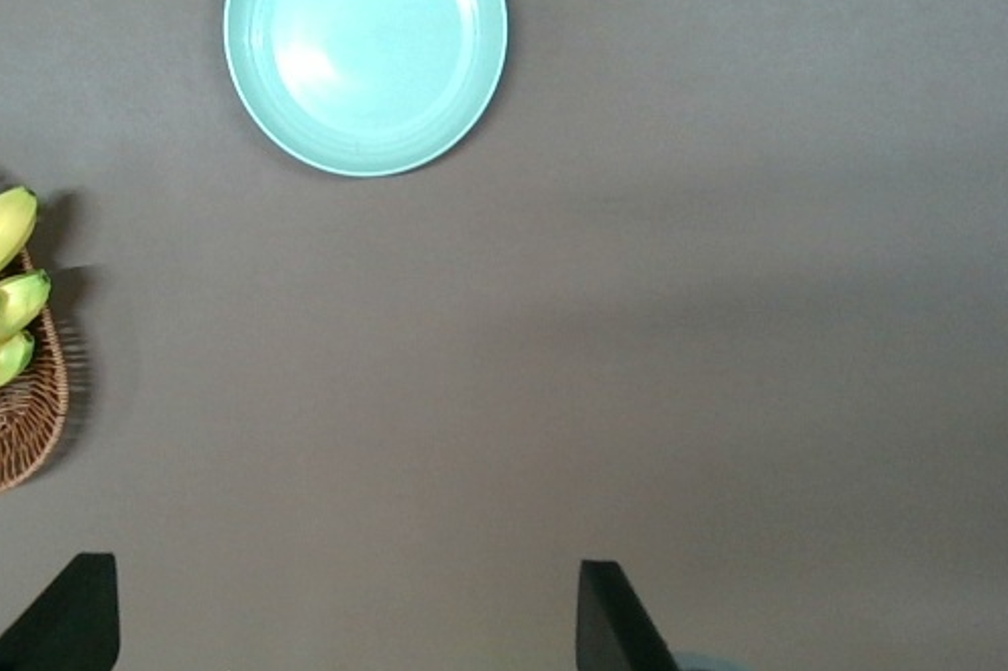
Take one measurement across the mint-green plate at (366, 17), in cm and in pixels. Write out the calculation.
Actual size ~ 19.7 cm
Opposite edges: (225, 27), (506, 27)
Size in the image = 506 - 225 = 281 px
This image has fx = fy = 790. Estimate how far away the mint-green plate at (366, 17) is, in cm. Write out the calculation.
Distance from the camera = focal length * actual size / size in the image = 790 * 19.7 / 281 = 55.4 cm
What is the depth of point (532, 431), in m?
0.635
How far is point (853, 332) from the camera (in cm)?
61.6
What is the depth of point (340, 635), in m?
0.678
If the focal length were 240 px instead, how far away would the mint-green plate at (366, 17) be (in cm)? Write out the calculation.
Distance from the camera = focal length * actual size / size in the image = 240 * 19.7 / 281 = 16.8 cm
